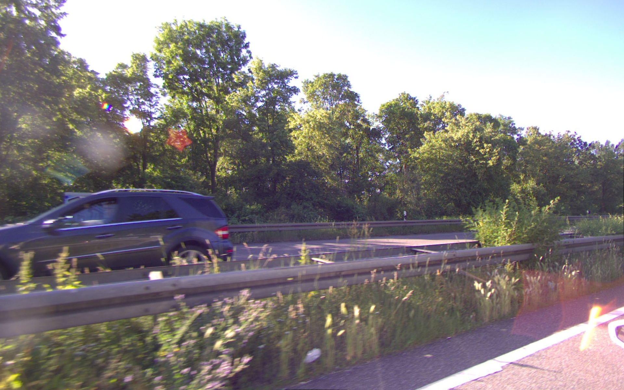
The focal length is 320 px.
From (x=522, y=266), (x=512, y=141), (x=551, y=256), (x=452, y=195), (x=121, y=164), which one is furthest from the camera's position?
(x=512, y=141)

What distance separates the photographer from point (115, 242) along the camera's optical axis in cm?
540

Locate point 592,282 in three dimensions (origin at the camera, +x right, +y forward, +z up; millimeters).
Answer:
(5002, 5756, -1472)

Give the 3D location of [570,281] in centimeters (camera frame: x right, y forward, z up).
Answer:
(433, 541, -137)

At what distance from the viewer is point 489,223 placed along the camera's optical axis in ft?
20.2

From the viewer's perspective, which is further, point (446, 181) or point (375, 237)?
point (446, 181)

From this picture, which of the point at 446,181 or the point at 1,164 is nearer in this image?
the point at 1,164

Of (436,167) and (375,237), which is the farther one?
(436,167)

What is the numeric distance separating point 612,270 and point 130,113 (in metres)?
31.2

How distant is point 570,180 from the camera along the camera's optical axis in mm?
36521

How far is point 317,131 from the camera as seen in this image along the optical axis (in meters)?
28.5

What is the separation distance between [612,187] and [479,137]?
26132mm

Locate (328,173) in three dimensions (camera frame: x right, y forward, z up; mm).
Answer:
(1368, 30291, 2159)

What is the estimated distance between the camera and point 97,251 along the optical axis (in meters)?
5.31

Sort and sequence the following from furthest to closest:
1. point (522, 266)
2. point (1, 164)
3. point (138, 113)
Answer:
1. point (138, 113)
2. point (1, 164)
3. point (522, 266)

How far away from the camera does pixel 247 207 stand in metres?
6.75

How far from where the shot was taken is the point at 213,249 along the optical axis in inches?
244

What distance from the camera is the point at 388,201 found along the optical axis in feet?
81.7

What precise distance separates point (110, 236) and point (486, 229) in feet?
22.5

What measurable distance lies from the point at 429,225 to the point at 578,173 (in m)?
27.9

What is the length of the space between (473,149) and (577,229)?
2047 centimetres

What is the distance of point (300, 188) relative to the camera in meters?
20.2

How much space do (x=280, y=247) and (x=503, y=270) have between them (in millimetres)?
4241
